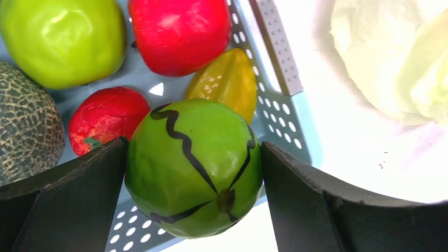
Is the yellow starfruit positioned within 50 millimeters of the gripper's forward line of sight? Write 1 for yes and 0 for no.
1
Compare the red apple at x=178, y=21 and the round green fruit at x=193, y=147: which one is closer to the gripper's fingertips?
the round green fruit
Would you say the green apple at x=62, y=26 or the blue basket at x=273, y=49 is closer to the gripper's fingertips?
the blue basket
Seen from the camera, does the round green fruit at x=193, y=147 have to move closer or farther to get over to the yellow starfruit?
farther
